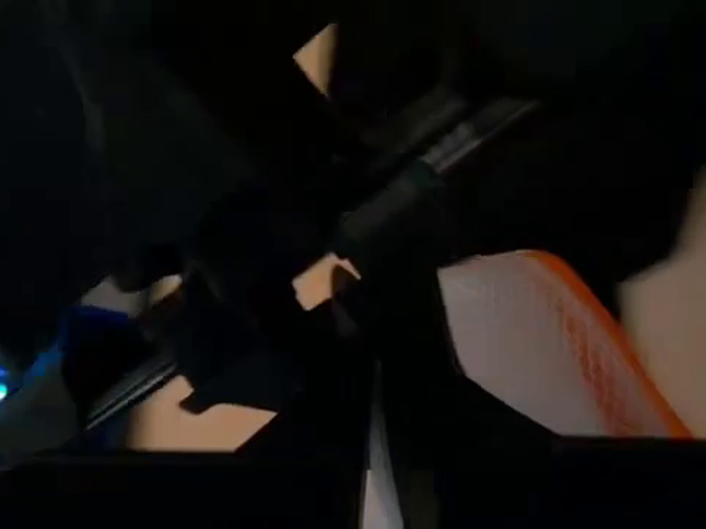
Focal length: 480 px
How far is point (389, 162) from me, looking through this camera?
10.5 cm
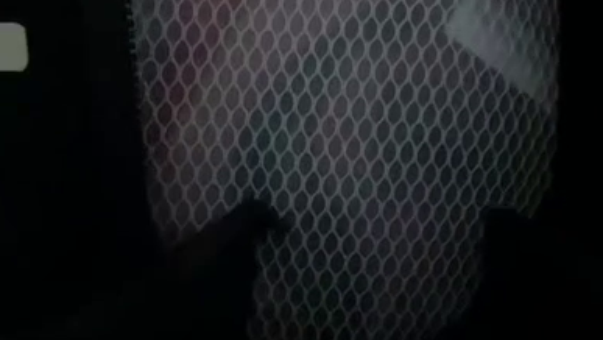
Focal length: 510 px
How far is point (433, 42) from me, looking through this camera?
10.6 cm
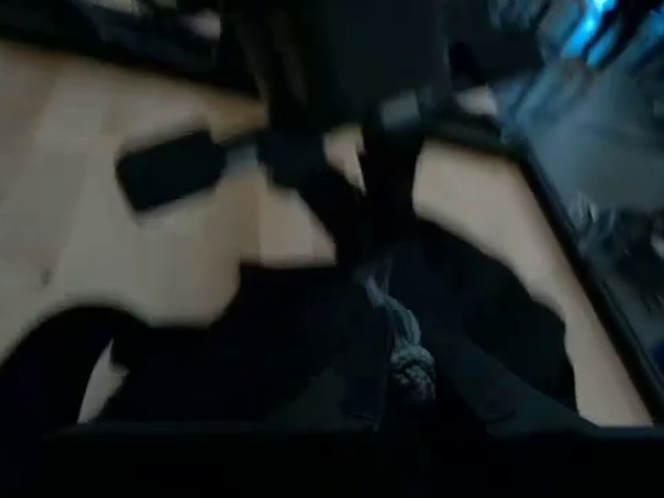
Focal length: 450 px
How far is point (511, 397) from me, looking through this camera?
6.2 cm
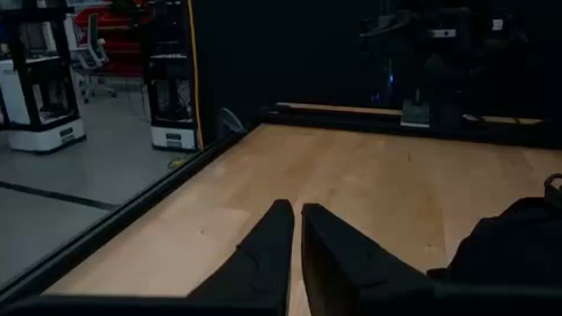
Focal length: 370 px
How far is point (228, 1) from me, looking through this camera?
142.2 cm
